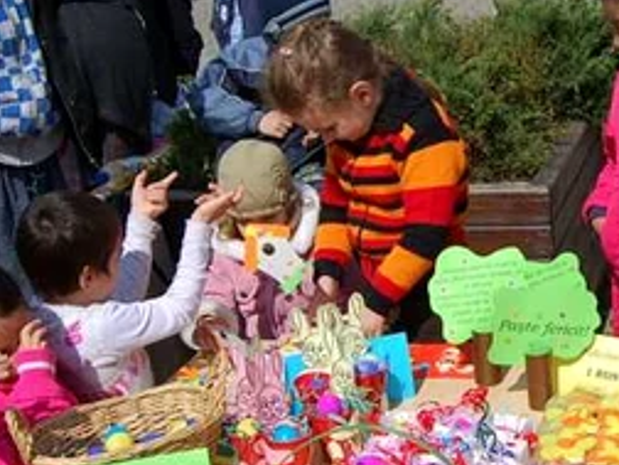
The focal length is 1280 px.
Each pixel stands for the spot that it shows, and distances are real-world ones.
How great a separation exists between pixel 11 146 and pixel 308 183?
1127mm

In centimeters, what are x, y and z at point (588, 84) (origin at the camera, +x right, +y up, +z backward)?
(117, 62, -534)

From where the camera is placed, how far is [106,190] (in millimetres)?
4347

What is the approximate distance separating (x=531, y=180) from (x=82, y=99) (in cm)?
170

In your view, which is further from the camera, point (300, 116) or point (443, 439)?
point (300, 116)

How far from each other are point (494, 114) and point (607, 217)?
1644mm

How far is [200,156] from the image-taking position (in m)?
4.77

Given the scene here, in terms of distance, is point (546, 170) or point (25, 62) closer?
point (25, 62)

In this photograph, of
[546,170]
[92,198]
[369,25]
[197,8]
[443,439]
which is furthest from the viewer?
[197,8]

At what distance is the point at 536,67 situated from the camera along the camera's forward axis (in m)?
5.31

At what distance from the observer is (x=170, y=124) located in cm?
494

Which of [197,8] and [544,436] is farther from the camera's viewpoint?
[197,8]

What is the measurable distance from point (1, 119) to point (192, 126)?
1449mm

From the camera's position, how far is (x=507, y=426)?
2469 mm

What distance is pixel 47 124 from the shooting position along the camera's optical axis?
138 inches

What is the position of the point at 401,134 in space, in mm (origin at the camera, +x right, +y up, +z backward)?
(232, 246, -3225)

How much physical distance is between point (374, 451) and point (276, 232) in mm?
1126

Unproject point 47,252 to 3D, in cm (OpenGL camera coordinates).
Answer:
(-59, -5, -301)

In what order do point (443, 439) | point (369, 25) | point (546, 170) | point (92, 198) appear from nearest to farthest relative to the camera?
point (443, 439) → point (92, 198) → point (546, 170) → point (369, 25)

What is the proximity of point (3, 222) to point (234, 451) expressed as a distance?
1207mm

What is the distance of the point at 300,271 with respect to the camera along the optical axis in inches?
134

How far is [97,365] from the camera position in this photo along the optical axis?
9.89 feet

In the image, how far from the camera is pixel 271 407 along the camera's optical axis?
8.58 ft
